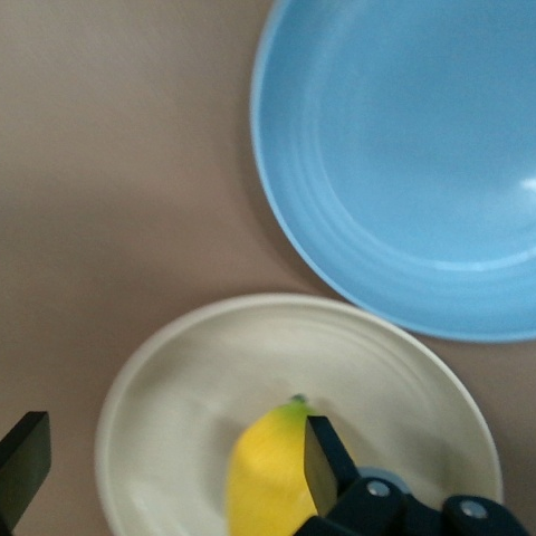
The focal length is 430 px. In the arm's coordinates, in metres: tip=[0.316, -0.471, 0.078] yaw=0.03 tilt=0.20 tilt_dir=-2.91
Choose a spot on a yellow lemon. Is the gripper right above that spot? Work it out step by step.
Yellow lemon: at (267, 475)
Going straight down, the gripper lands at: (210, 375)
Offset right in the image: about 0.032 m
Offset up in the image: about -0.028 m
Image right, in the arm's axes = (cos(yaw), sin(yaw)) = (cos(0.03), sin(0.03)) = (1.000, 0.030)
Image up, in the arm's axes = (-sin(yaw), cos(yaw)) = (-0.030, 1.000)
Move = offset right * image right + offset up * image up = 0.032 * (1.000, 0.030) + (-0.028) * (-0.030, 1.000) = (0.033, -0.027) m
Goal = tip + move = (0.316, -0.471) + (0.033, -0.027) = (0.349, -0.498) m
Distance to move = sqrt(0.033^2 + (-0.027)^2) = 0.043 m
Lined up (within 0.02 m)? 0.043 >= 0.02, so no
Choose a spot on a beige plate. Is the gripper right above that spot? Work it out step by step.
Beige plate: at (169, 381)
Going straight down, the gripper lands at: (210, 375)
Offset right in the image: about -0.023 m
Offset up in the image: about -0.004 m
Image right, in the arm's axes = (cos(yaw), sin(yaw)) = (cos(0.03), sin(0.03)) = (1.000, 0.030)
Image up, in the arm's axes = (-sin(yaw), cos(yaw)) = (-0.030, 1.000)
Move = offset right * image right + offset up * image up = -0.023 * (1.000, 0.030) + (-0.004) * (-0.030, 1.000) = (-0.023, -0.005) m
Goal = tip + move = (0.316, -0.471) + (-0.023, -0.005) = (0.293, -0.476) m
Distance to move = sqrt((-0.023)^2 + (-0.005)^2) = 0.024 m
Lined up (within 0.02 m)? 0.024 >= 0.02, so no
